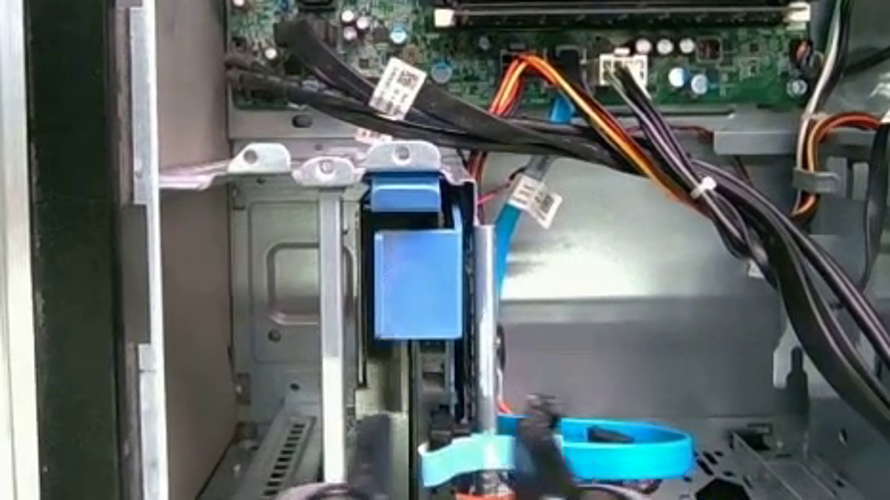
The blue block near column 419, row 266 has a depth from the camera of 18.0 cm.
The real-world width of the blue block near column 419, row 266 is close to 2.1 cm.
